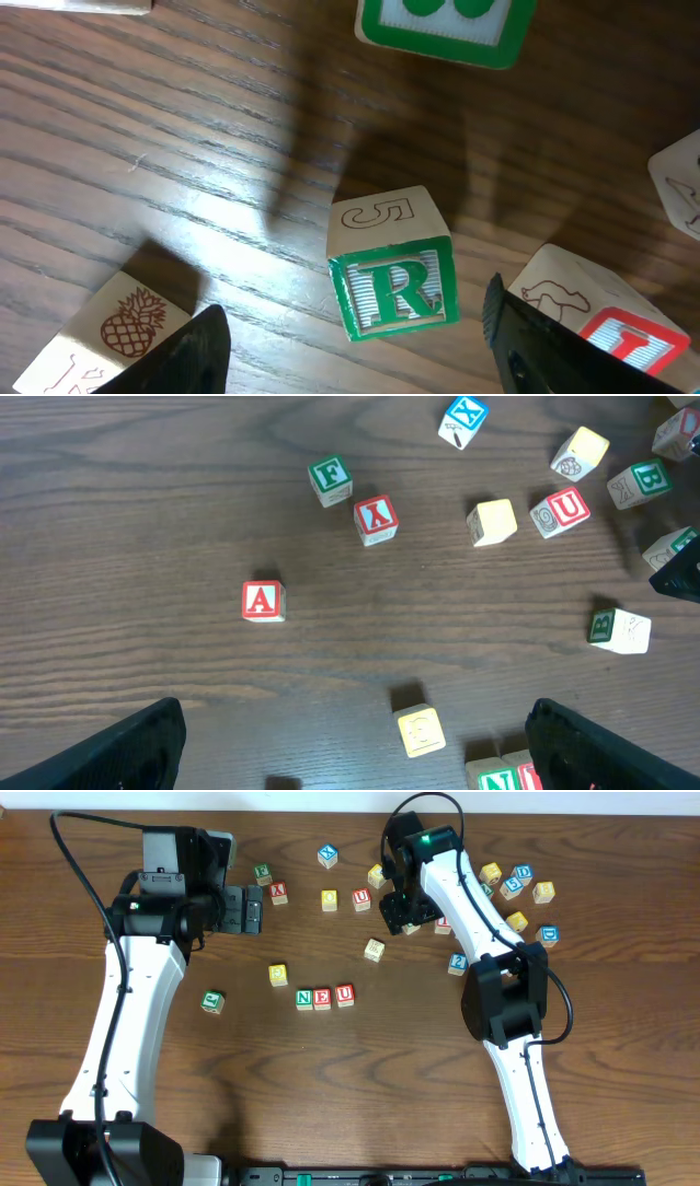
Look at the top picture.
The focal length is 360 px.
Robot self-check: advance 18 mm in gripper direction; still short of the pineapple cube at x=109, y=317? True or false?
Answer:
false
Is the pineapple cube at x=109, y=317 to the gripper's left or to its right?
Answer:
left
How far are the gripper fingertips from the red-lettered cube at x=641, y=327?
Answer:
about 7.8 cm
